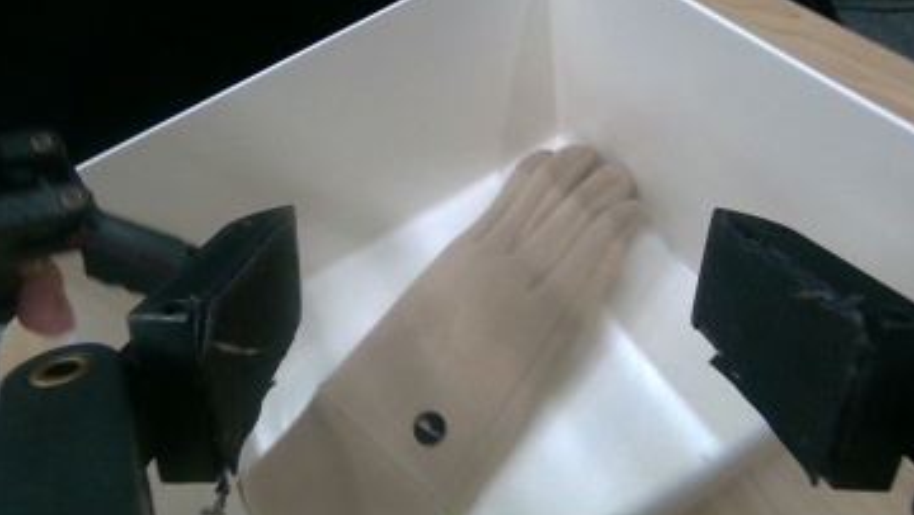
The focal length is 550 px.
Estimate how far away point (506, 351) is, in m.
0.256
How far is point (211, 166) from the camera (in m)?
0.256
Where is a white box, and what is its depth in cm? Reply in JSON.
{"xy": [547, 52], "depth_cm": 30.4}
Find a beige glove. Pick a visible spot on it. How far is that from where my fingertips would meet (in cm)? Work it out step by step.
Where the fingertips would meet: pixel (487, 249), depth: about 11.2 cm
Beige glove: pixel (404, 432), depth: about 25.1 cm
Forward = object depth - fingertip depth = 25.1 - 11.2 = 13.9 cm
Right of the fingertips: about -2.6 cm
Down from the fingertips: about 9.1 cm
Distance = sqrt(forward^2 + right^2 + down^2) = sqrt(13.9^2 + (-2.6)^2 + 9.1^2) = 16.8 cm
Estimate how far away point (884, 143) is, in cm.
15.5
